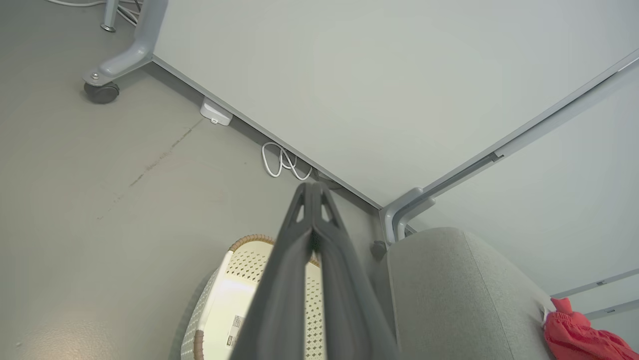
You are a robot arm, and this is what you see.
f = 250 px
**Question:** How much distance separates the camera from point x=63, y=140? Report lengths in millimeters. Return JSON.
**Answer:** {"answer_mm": 464}

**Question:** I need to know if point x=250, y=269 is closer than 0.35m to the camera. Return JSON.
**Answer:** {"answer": false}

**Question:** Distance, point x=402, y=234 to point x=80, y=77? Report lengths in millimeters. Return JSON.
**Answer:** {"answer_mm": 1109}

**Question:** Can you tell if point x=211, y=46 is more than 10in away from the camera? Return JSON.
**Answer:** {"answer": true}

